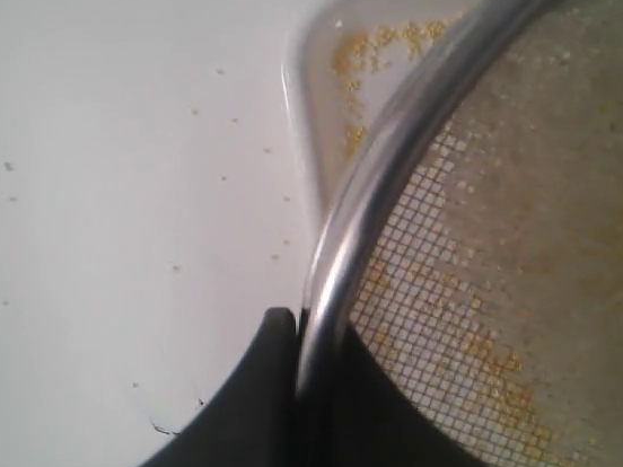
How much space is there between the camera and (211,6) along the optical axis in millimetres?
188

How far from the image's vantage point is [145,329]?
20.6cm

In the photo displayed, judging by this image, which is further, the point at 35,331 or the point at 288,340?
the point at 35,331

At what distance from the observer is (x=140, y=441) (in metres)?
0.214

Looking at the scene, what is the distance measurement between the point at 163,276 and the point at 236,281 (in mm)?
27

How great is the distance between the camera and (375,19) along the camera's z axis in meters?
0.192

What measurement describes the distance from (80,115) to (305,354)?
14.1 cm

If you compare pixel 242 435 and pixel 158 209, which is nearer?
pixel 242 435

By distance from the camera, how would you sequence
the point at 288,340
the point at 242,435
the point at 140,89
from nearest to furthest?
the point at 242,435 < the point at 288,340 < the point at 140,89

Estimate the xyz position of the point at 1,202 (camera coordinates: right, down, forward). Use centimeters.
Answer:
(-10.8, -1.1, 19.3)

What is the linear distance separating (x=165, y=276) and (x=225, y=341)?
3.3 centimetres

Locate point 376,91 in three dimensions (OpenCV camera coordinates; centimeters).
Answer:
(2.3, -5.1, 19.7)

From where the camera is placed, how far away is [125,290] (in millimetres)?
203

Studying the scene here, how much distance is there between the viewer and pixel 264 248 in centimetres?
20.5

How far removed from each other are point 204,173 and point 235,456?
14.2 centimetres

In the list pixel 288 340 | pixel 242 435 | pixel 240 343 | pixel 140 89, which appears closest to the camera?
pixel 242 435

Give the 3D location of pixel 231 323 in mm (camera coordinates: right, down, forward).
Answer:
(-30, 33, 209)

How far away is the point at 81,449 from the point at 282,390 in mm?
161

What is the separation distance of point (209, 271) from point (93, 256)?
42 millimetres

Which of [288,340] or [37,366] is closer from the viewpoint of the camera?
[288,340]

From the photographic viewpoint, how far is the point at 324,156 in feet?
0.652

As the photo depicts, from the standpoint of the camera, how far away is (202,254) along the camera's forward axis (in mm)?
203

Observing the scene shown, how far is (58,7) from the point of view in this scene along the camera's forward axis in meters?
0.183
